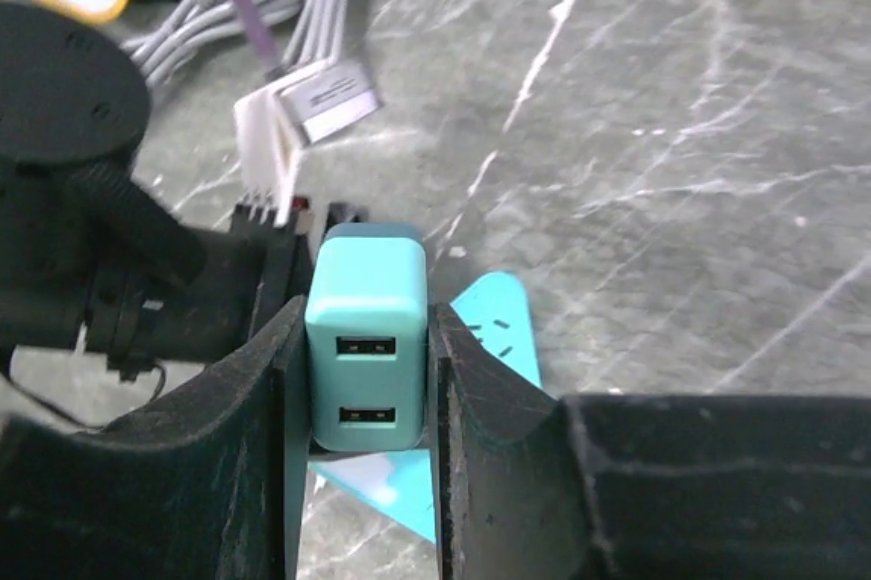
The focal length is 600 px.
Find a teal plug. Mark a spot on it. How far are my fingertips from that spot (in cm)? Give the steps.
Where the fingertips would meet: at (385, 310), depth ≈ 14.9 cm
Teal plug: at (367, 293), depth ≈ 12.5 cm
Ahead = object depth − fingertip depth = 12.5 − 14.9 = -2.4 cm
Right of the fingertips ≈ -0.3 cm
Down from the fingertips ≈ -0.6 cm
Distance = √(ahead² + right² + down²) = √((-2.4)² + (-0.3)² + (-0.6)²) = 2.5 cm
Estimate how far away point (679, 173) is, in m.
0.32
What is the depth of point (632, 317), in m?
0.31
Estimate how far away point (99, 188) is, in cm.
16.3
